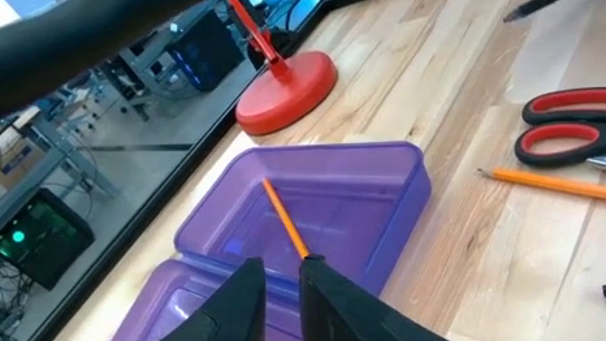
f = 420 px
<question>Which way should the orange pencil located at (x=600, y=191) slide to get closer to the centre of the photo, right or left?
[A] left [B] right</question>
<answer>A</answer>
<question>Suppose a robot must pull the orange pencil located at (x=600, y=191), not push it, so it lines up with the image centre. Which side of the orange pencil located at (x=600, y=191) should the gripper hold, right or left?
[A] left [B] right</question>
<answer>A</answer>
